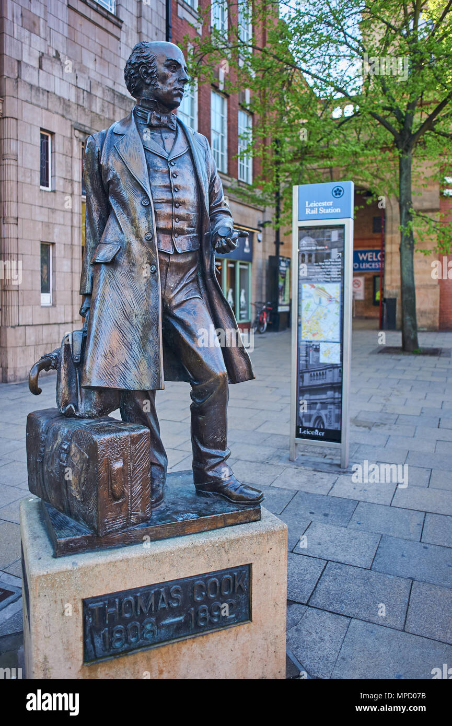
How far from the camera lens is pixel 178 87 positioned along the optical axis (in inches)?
115

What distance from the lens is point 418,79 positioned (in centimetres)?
1276

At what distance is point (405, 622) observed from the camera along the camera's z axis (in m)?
3.29

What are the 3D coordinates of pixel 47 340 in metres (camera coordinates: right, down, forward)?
(-3.59, -0.45, 11.88)

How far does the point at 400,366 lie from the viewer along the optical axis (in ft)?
44.7

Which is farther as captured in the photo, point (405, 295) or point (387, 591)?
point (405, 295)

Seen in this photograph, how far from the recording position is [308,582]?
374 cm

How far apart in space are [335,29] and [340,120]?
263cm

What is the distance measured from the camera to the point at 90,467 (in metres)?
2.49

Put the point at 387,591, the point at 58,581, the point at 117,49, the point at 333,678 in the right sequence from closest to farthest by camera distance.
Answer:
the point at 58,581, the point at 333,678, the point at 387,591, the point at 117,49

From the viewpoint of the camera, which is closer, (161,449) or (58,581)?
(58,581)

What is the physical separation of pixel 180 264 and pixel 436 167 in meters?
19.1

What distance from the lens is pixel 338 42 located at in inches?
536

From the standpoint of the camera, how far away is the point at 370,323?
29531 mm

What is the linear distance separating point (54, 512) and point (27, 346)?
9.01m

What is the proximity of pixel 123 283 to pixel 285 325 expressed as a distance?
22.6 m

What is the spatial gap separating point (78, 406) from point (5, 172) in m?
9.23

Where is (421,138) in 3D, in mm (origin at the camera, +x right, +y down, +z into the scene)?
(5549, -6370, 16750)

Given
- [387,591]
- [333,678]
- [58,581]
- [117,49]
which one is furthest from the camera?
[117,49]

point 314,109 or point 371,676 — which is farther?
point 314,109

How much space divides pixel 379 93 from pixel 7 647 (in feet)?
46.9

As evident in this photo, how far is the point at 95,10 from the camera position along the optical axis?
12750mm
